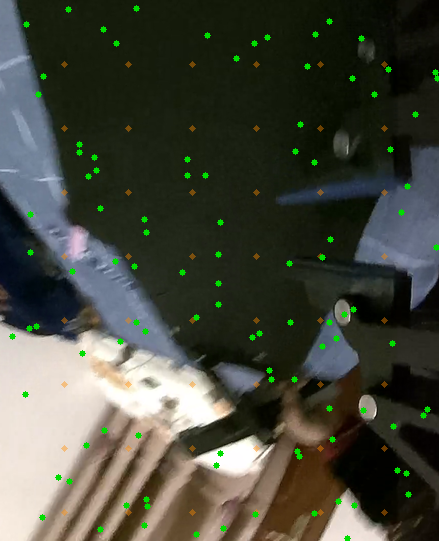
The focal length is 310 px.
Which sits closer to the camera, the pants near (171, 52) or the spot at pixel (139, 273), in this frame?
The pants near (171, 52).
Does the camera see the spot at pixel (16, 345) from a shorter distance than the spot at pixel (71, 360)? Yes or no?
Yes.
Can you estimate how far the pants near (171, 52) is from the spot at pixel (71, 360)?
Approximately 98.0 cm.
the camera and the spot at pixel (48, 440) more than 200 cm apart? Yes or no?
No.
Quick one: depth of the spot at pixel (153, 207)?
Approximately 21.3 cm.
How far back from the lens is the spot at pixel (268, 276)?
Approximately 23.0 cm.
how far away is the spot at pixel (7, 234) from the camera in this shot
Approximately 38.1 cm.
